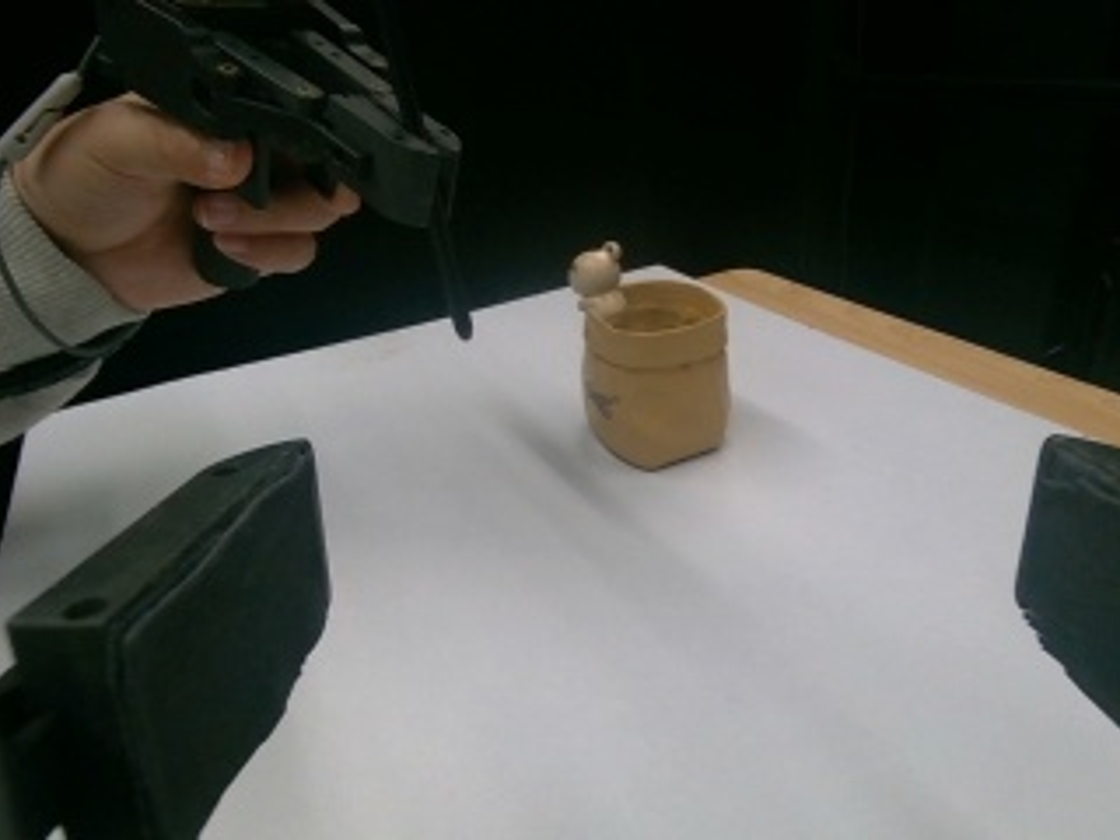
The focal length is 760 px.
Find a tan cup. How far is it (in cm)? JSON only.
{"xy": [656, 372], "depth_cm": 36.6}
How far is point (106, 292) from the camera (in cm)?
30.5
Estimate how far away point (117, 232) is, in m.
0.289
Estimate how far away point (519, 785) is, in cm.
23.5
